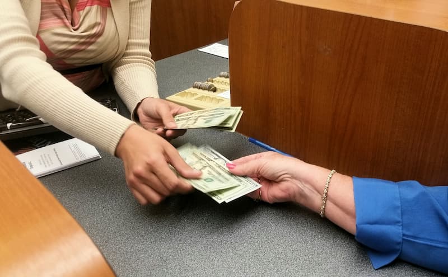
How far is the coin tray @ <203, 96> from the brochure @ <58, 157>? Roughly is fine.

The distance is about 35 cm.

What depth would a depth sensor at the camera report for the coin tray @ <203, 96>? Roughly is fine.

It's 128 cm away.

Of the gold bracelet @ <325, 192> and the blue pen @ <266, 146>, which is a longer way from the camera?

It would be the blue pen.

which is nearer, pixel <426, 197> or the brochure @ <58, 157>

Going with pixel <426, 197>.

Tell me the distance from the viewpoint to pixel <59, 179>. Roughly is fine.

Roughly 109 cm.

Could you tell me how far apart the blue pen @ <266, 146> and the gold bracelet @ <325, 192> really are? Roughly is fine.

It's about 25 cm.

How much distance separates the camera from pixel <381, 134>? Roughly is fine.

Estimated at 95 cm.

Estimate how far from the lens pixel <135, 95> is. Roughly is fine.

Close to 125 cm.

